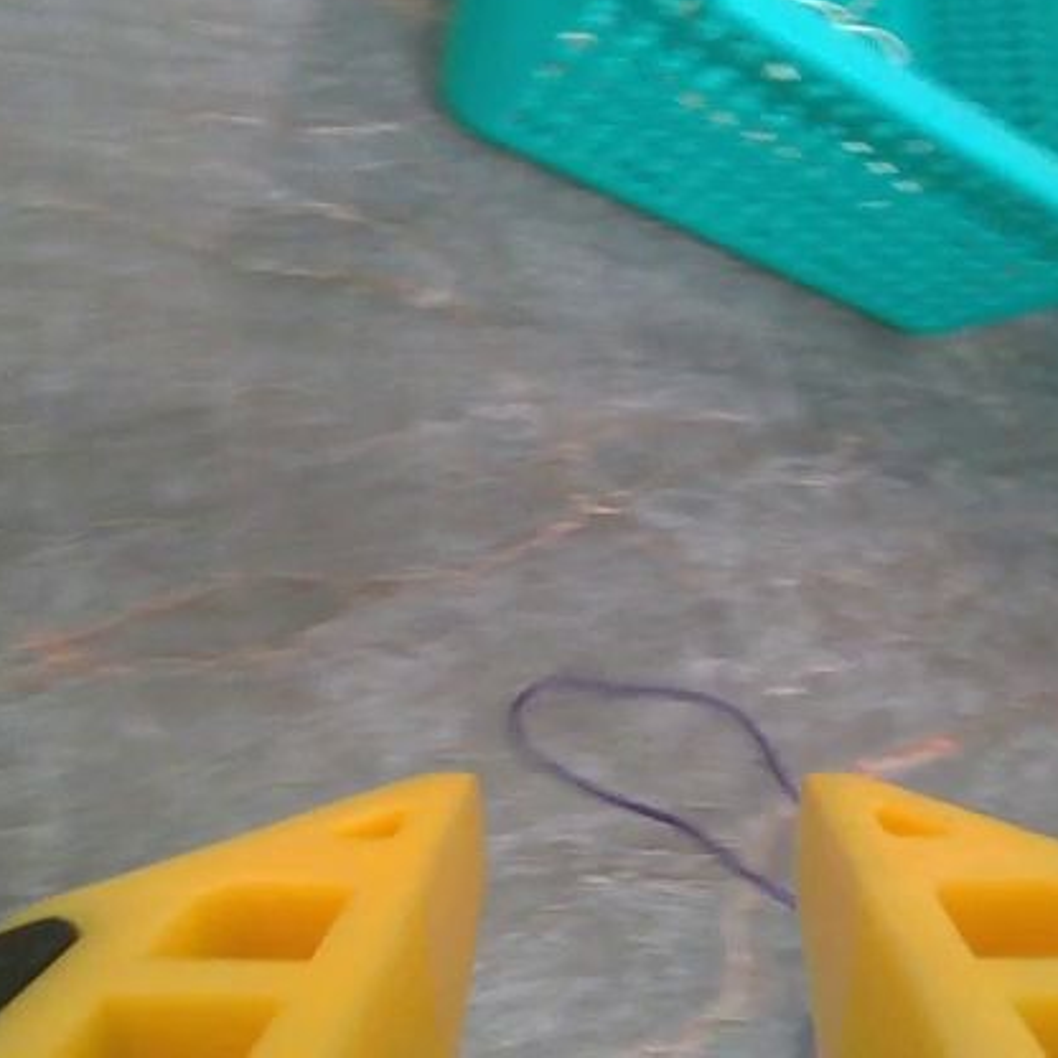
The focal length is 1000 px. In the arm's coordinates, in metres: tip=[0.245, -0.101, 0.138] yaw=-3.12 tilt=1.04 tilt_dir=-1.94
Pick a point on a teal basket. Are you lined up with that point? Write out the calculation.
Teal basket: pixel (990, 128)
Where the gripper would land if lowered straight down: (280, 893)
Error right in the image ≈ 0.111 m
Error up in the image ≈ 0.162 m
Image right, in the arm's axes = (cos(yaw), sin(yaw)) = (cos(-3.12), sin(-3.12)) = (-1.000, -0.022)
Image up, in the arm's axes = (-sin(yaw), cos(yaw)) = (0.022, -1.000)
Move = error right · image right + error up · image up = 0.111 · (-1.000, -0.022) + 0.162 · (0.022, -1.000) = (-0.107, -0.164) m
Target = tip + move = (0.245, -0.101) + (-0.107, -0.164) = (0.138, -0.265) m
Distance to move = √((-0.107)² + (-0.164)²) = 0.196 m
Lined up (within 0.02 m)? 0.196 ≥ 0.02, so no
